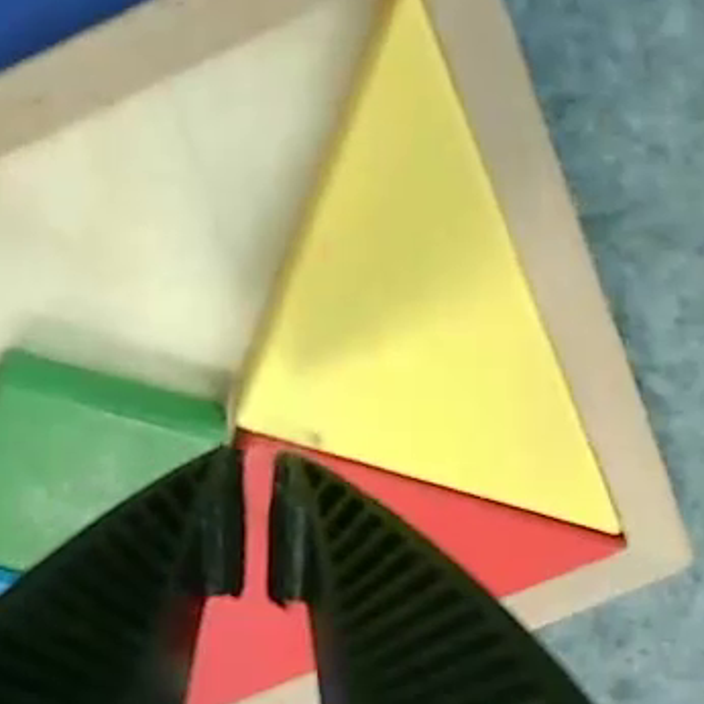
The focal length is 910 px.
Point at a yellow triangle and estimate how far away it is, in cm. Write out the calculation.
Position in the image: (403, 359)
Endpoints: (257, 350), (516, 253)
Span in pixels = √((516 − 257)² + (350 − 253)²) = 277 px
True span ≈ 4.1 cm
Distance = focal length × true span ÷ span in pixels = 910 × 4.1 ÷ 277 = 13.5 cm
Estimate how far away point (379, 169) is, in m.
0.130
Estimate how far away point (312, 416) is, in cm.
14.2
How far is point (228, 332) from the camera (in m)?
0.142
